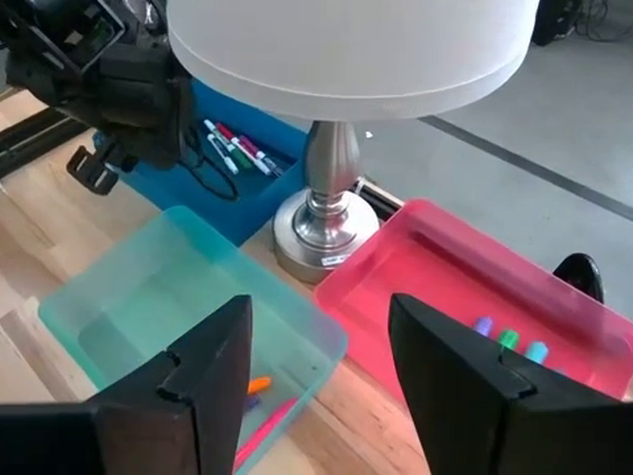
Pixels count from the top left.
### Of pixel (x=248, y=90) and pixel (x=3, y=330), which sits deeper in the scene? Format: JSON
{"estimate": "pixel (x=3, y=330)"}

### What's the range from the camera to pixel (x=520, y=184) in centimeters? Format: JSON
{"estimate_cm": 176.0}

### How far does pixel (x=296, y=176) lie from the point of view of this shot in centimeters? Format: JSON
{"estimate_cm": 53.8}

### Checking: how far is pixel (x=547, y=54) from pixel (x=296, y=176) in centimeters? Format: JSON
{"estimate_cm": 236.3}

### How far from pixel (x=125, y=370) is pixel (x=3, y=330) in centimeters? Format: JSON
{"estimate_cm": 15.4}

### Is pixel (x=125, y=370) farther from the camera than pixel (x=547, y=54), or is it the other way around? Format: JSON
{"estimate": "pixel (x=547, y=54)"}

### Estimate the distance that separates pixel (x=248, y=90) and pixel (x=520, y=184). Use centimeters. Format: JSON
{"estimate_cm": 174.7}

